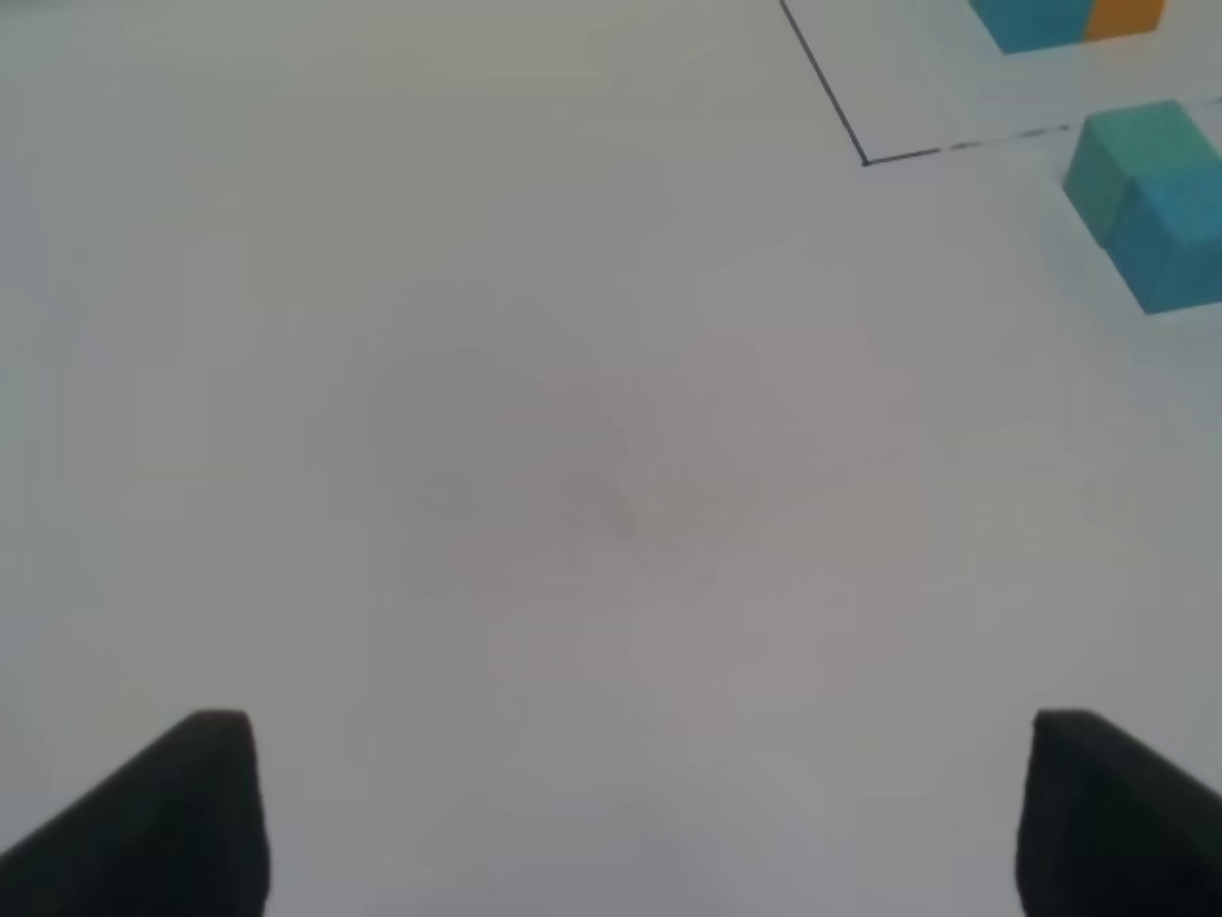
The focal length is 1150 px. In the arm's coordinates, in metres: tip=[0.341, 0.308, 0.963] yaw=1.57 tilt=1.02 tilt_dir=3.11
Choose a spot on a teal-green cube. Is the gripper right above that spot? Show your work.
Teal-green cube: pixel (1127, 144)
Where the gripper would land: below the image
Error right in the image: about 0.217 m
Error up in the image: about 0.335 m
Image right, in the arm's axes = (cos(yaw), sin(yaw)) = (cos(1.57), sin(1.57)) = (0.001, 1.000)
Image up, in the arm's axes = (-sin(yaw), cos(yaw)) = (-1.000, 0.001)
Move = error right * image right + error up * image up = 0.217 * (0.001, 1.000) + 0.335 * (-1.000, 0.001) = (-0.335, 0.217) m
Target = tip + move = (0.341, 0.308) + (-0.335, 0.217) = (0.006, 0.525) m
Length of the move = sqrt((-0.335)^2 + 0.217^2) = 0.399 m
Lined up (within 0.02 m)? 0.399 >= 0.02, so no
